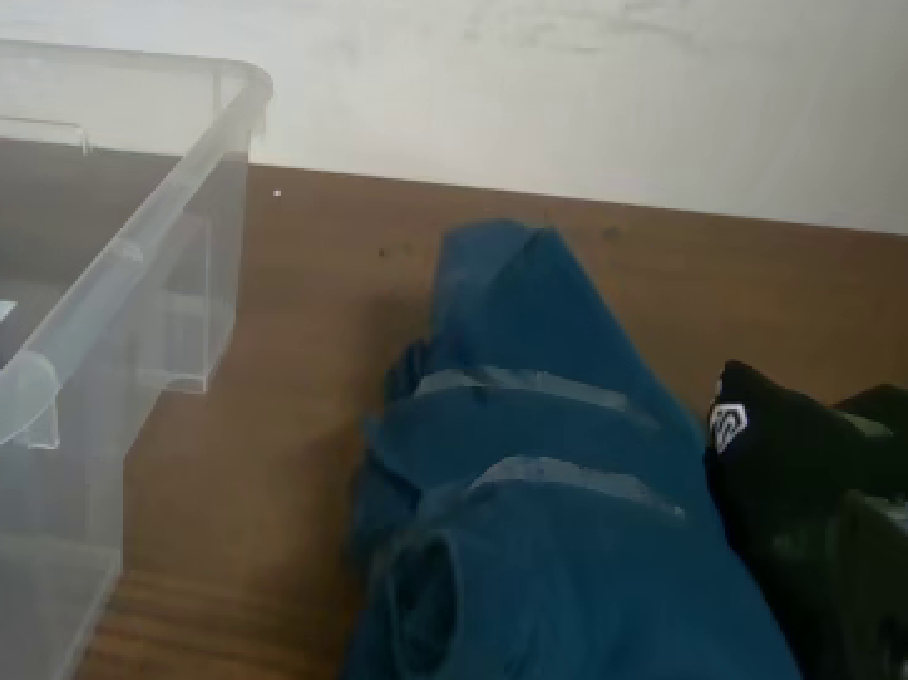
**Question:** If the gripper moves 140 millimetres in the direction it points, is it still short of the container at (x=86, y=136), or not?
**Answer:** yes

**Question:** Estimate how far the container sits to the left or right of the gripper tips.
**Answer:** 152 millimetres to the left

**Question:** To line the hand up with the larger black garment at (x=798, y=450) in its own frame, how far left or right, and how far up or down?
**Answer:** 158 millimetres to the right / 122 millimetres down

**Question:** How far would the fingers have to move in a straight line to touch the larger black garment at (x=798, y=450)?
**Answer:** 266 millimetres

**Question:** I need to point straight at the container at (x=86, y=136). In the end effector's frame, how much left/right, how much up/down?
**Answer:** 152 millimetres to the left / 47 millimetres down

